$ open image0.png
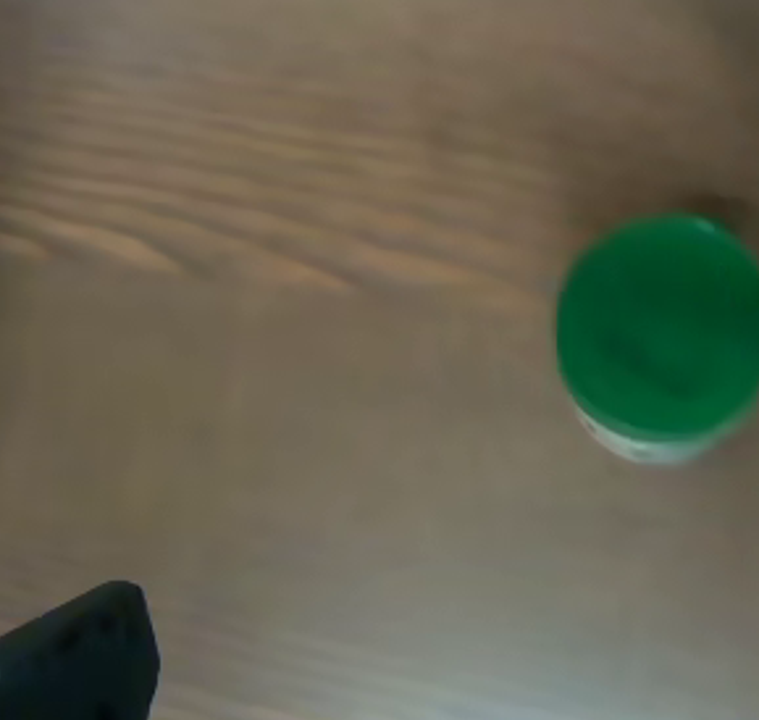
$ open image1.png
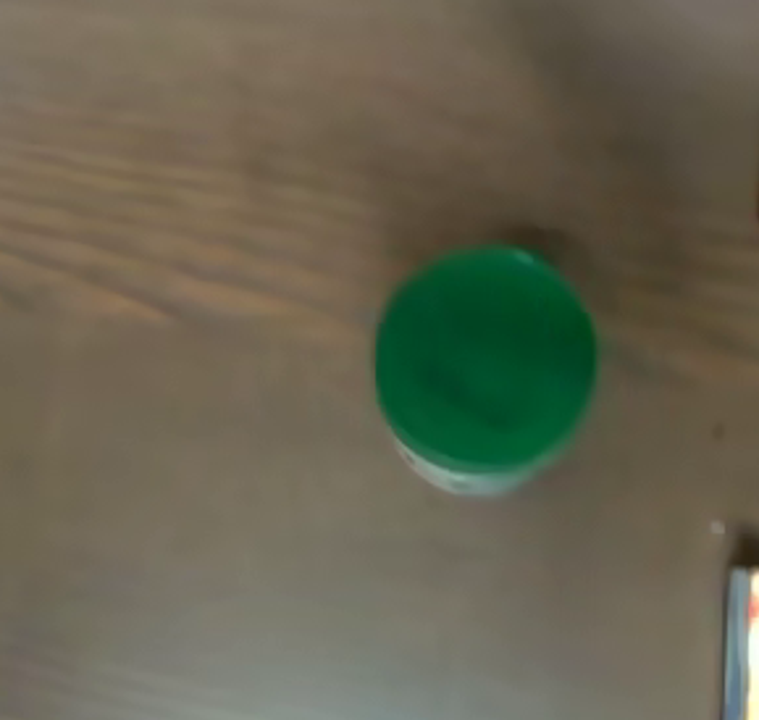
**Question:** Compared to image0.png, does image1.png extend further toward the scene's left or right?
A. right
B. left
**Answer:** A

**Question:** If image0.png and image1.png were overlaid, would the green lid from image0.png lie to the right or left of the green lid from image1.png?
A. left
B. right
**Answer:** B

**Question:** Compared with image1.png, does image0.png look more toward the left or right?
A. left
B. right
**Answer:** A

